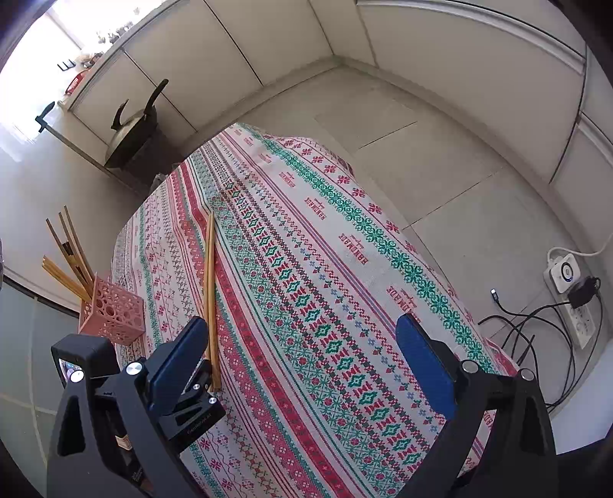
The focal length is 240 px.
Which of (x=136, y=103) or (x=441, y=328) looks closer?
(x=441, y=328)

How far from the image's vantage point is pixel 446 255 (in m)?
0.424

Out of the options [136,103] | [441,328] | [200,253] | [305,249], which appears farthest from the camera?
[136,103]

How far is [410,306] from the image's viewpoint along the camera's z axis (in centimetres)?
17.7

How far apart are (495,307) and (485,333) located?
5.6cm

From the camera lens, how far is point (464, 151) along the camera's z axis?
493 mm

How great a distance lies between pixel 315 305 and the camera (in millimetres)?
214

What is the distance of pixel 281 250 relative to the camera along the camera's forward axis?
0.256 meters

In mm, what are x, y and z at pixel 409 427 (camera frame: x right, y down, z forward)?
(84, 137, 134)

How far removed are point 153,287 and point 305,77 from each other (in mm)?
1184

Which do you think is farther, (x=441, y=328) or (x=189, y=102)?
(x=189, y=102)

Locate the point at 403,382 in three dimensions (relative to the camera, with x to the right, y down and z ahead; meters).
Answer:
(0.080, 0.102, 0.153)

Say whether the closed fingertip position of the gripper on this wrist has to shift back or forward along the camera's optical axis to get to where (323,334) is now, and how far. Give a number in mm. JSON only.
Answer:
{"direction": "forward", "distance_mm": 70}

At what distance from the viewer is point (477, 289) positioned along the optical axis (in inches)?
14.56

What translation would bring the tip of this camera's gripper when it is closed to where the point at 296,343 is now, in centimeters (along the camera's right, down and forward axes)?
(-0.6, 4.5, 7.6)

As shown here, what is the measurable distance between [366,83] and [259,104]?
54.5cm

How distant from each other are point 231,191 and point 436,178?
0.480m

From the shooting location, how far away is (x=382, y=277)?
0.645 feet

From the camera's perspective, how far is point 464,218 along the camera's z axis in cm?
43.4

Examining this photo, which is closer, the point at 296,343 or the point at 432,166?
the point at 296,343

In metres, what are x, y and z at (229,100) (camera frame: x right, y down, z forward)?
(-0.360, -0.749, 0.945)

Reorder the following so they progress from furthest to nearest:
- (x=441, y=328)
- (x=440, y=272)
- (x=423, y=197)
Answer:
(x=423, y=197) > (x=440, y=272) > (x=441, y=328)

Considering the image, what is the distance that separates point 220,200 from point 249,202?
56 mm

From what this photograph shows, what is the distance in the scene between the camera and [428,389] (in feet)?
0.230

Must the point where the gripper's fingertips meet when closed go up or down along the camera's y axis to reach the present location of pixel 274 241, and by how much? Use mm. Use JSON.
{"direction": "up", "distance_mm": 50}

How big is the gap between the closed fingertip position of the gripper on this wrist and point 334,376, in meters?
0.088

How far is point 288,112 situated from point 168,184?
684mm
